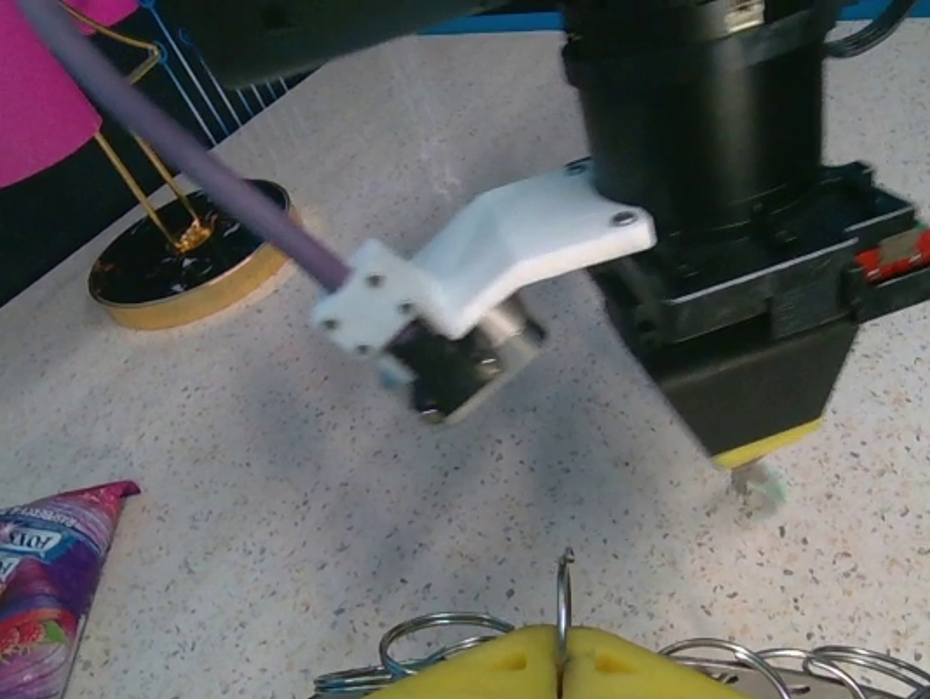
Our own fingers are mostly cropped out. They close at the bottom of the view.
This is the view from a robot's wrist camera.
(1) What side-to-side motion aligns the claw with the small key at [754, 494] (centimeters)?
Solution: Around 7.9 centimetres right.
(2) After going 7.8 centimetres forward, am I still short of the small key at [754, 494]? Write 1 for yes and 0 for no.
Solution: 1
